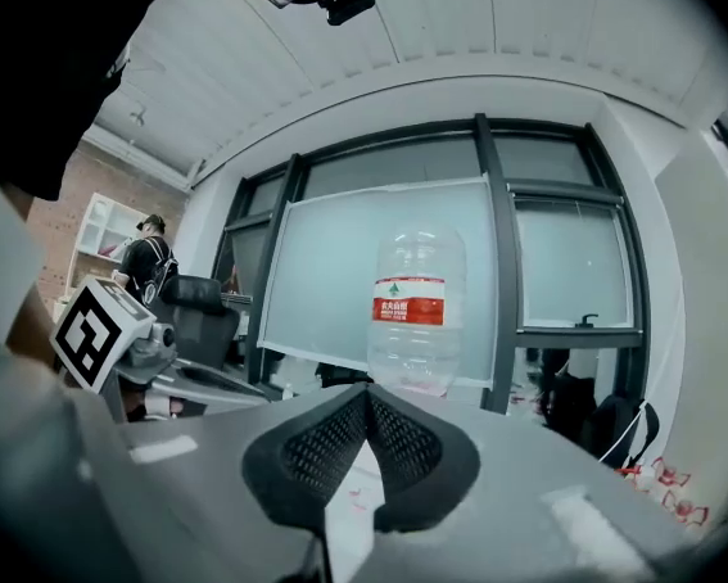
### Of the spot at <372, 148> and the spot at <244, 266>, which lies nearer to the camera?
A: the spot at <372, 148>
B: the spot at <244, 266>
A

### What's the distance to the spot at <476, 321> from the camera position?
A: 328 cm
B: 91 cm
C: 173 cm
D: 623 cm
B

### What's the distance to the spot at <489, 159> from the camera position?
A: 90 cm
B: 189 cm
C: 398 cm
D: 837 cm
A

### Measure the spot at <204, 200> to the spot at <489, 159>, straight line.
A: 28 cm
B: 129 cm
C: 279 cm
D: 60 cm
C

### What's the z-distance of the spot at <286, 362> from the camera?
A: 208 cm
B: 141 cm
B

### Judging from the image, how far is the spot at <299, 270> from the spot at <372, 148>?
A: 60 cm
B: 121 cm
B

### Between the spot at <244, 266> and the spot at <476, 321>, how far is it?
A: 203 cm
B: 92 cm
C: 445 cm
A

